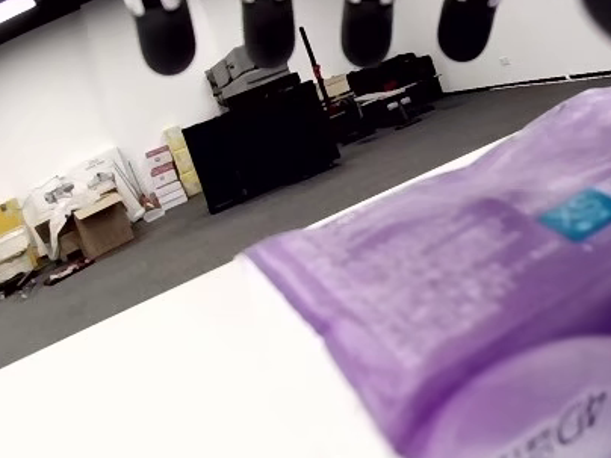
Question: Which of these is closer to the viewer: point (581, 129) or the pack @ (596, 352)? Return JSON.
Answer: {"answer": "pack @ (596, 352)"}

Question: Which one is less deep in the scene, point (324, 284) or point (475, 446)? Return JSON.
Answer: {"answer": "point (475, 446)"}

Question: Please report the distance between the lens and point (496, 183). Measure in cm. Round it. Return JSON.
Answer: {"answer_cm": 10}

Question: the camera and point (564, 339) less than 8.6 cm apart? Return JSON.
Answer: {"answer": true}

